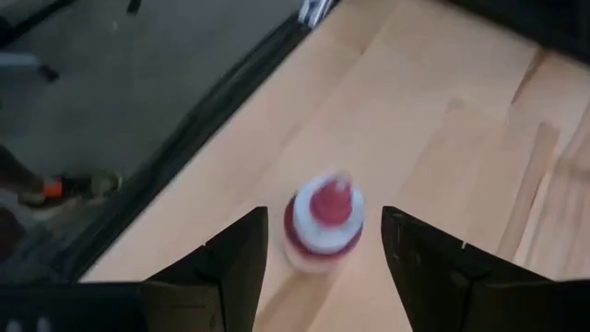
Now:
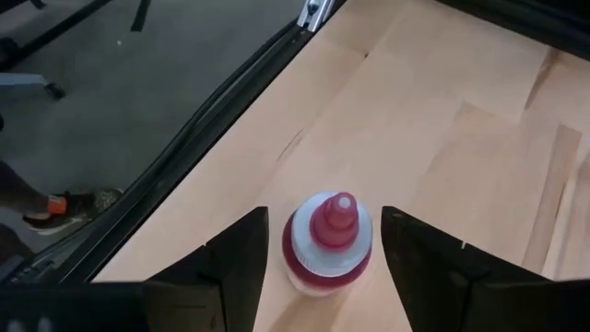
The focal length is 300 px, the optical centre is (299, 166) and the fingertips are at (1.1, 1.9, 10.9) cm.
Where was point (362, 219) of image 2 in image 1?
[356, 200]
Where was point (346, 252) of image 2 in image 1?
[341, 227]
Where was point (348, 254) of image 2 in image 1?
[342, 228]
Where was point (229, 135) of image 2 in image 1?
[231, 122]
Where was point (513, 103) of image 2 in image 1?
[500, 101]
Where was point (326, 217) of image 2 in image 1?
[325, 195]
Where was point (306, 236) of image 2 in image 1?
[306, 213]
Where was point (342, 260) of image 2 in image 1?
[337, 234]
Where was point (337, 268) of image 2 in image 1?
[332, 241]
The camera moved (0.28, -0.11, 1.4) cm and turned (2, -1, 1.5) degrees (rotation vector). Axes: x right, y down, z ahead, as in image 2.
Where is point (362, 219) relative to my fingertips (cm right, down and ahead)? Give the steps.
In image 1: (356, 200)
Lens distortion: small
Corrected for the turn = (356, 200) rotated by (-2, 1, -1.5) degrees = (363, 209)
Disparity in y = 209 − 219 = -10 px
Pixels from centre = 209 − 166 = 43 px
Depth = (focal length × move down − pixels from centre × move ahead) ÷ disparity = (300 × (-0.11) − 43 × 1.4) ÷ (-10) = (-33 − 60.2) ÷ (-10) = -93.2 ÷ (-10) = 9.3 cm
Right of the camera = (x − centre x) × depth ÷ focal length = (362 − 299) × 9.3 ÷ 300 = 2.0 cm
Down from the camera = (y − centre y) × depth ÷ focal length = (219 − 166) × 9.3 ÷ 300 = 1.6 cm
Offset = (right, down, depth) − fingertips = (2.0, 1.6, 9.3) − (1.1, 1.9, 10.9) = (0.9, -0.3, -1.6) cm
Between the fingers? yes
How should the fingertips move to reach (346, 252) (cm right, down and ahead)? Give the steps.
In image 1: (341, 227)
Lens distortion: small
Corrected for the turn = (341, 227) rotated by (-2, 1, -1.5) degrees = (348, 237)
Disparity in y = 237 − 252 = -15 px
Pixels from centre = 237 − 166 = 71 px
Depth = (focal length × move down − pixels from centre × move ahead) ÷ disparity = (300 × (-0.11) − 71 × 1.4) ÷ (-15) = (-33 − 99.4) ÷ (-15) = -132.4 ÷ (-15) = 8.8 cm
Right of the camera = (x − centre x) × depth ÷ focal length = (346 − 299) × 8.8 ÷ 300 = 1.4 cm
Down from the camera = (y − centre y) × depth ÷ focal length = (252 − 166) × 8.8 ÷ 300 = 2.5 cm
Offset = (right, down, depth) − fingertips = (1.4, 2.5, 8.8) − (1.1, 1.9, 10.9) = (0.3, 0.6, -2.1) cm
Between the fingers? yes
